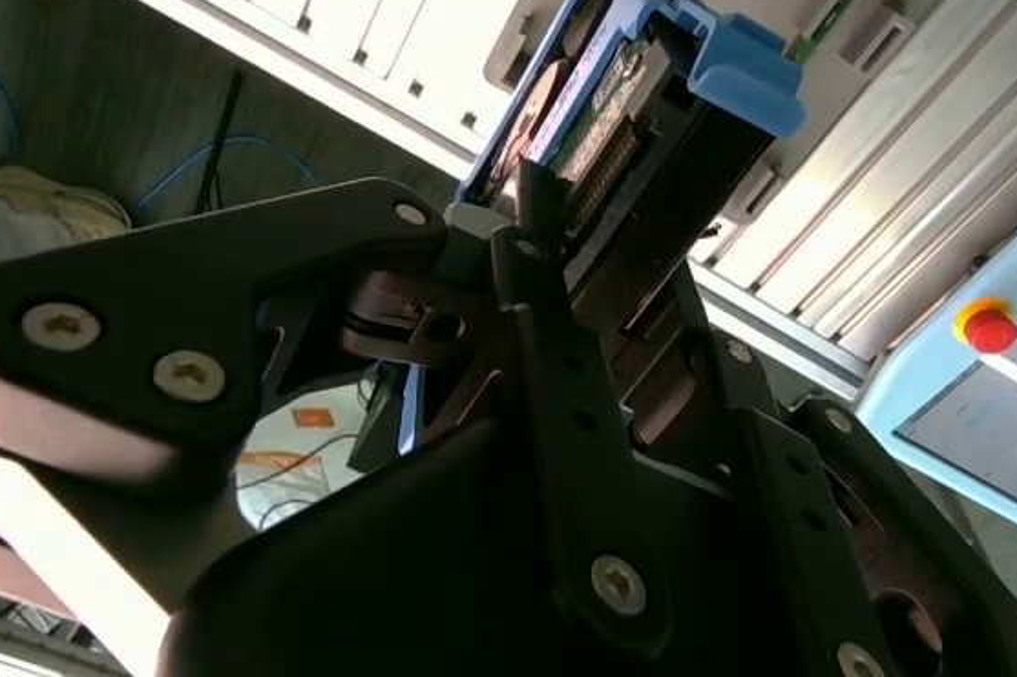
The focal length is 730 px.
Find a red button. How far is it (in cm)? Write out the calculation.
Location: (990, 329)
Opposite edges: (973, 315), (1007, 348)
Apparent size = √((1007 - 973)² + (348 - 315)²) = 47 px
Physical size ≈ 3.0 cm
Depth = focal length · physical size / apparent size = 730 · 3.0 / 47 = 46.6 cm
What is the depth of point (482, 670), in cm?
6.1
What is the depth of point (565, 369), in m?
0.093
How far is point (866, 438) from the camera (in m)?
0.119
